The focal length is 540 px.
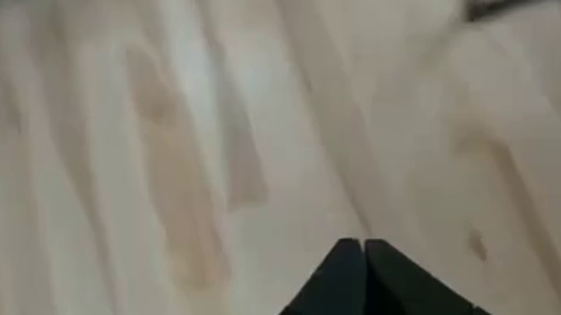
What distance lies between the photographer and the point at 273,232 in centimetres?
39.8

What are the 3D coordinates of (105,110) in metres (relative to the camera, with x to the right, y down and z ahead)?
(-0.144, -0.039, 0.463)

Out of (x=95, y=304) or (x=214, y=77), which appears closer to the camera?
(x=95, y=304)

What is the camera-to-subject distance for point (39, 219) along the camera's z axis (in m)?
0.438

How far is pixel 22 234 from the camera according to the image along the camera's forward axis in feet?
1.431

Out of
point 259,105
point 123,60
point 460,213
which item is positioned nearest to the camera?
point 460,213

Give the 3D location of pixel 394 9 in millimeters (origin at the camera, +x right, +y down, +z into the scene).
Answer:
(95, -123, 445)

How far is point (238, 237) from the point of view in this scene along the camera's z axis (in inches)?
15.82

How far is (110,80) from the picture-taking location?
1.549 ft

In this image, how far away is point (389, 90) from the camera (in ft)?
1.381

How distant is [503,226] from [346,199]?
0.114 m

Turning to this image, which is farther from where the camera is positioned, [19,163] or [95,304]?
[19,163]

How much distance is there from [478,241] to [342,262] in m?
0.308

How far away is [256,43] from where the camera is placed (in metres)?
0.458

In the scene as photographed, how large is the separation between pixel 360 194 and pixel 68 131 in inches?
9.76

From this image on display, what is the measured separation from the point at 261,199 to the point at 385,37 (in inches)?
6.55

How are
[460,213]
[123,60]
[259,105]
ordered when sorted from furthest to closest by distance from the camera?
[123,60], [259,105], [460,213]

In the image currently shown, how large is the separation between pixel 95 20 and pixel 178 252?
231 millimetres

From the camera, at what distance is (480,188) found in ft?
1.248

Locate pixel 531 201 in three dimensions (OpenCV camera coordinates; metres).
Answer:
(0.179, 0.031, 0.370)

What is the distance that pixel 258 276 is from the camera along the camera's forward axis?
0.389 metres

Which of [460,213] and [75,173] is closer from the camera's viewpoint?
[460,213]

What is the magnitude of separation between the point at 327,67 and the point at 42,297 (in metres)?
0.282
